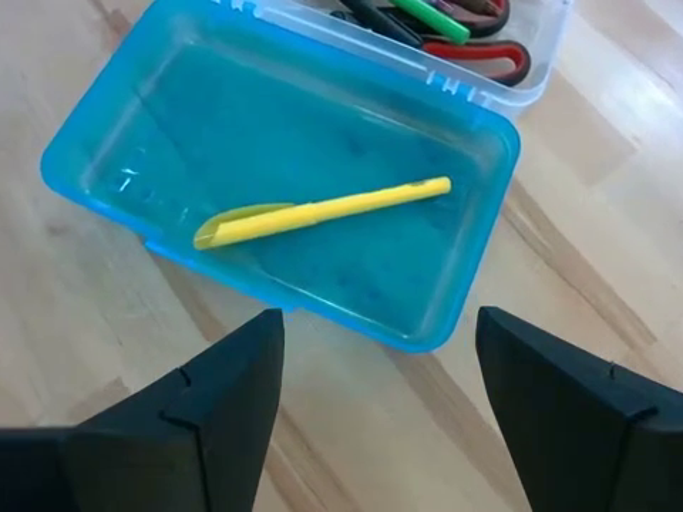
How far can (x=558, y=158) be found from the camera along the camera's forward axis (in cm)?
27.0

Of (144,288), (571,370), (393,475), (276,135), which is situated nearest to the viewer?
(571,370)

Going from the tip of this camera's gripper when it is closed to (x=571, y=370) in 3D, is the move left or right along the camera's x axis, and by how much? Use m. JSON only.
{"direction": "right", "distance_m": 0.025}

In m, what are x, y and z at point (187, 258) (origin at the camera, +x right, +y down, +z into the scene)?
(-0.079, 0.001, 0.238)

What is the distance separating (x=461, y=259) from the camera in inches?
9.64

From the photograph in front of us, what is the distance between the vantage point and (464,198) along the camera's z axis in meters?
0.26

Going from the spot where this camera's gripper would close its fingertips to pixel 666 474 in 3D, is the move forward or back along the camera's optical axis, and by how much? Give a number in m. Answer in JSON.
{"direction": "back", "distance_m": 0.055}

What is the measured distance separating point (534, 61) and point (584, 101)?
0.04 meters

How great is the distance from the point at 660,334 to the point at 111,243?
29.8cm

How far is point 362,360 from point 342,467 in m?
0.05

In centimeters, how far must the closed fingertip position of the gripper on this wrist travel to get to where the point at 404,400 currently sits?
13.4

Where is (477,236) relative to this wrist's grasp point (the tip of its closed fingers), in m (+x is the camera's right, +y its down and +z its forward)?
(0.057, -0.028, 0.127)

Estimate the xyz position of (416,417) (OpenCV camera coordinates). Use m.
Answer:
(0.037, 0.080, 0.229)

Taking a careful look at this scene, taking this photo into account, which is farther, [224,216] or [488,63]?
[488,63]

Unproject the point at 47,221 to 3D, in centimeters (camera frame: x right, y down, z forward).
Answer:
(-15.9, -1.9, 25.2)

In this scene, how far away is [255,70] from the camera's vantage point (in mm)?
277

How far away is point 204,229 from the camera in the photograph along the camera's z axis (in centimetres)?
23.2

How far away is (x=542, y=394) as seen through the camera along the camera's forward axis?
7.9 cm

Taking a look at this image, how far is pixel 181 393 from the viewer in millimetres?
66

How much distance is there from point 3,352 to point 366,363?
0.18m

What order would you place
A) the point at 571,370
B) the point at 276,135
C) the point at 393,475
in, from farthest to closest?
1. the point at 276,135
2. the point at 393,475
3. the point at 571,370

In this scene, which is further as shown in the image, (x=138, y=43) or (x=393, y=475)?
(x=138, y=43)

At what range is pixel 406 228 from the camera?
0.25 m

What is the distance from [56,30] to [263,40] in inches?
5.28

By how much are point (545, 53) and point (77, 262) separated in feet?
0.95

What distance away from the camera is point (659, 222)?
0.26 meters
